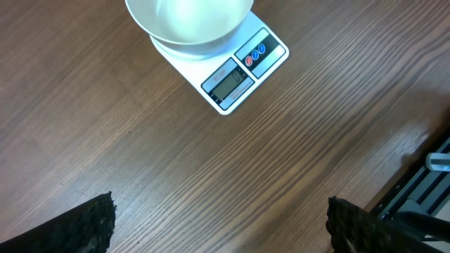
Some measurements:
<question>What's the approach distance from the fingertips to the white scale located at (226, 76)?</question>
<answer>Around 11.0 in.</answer>
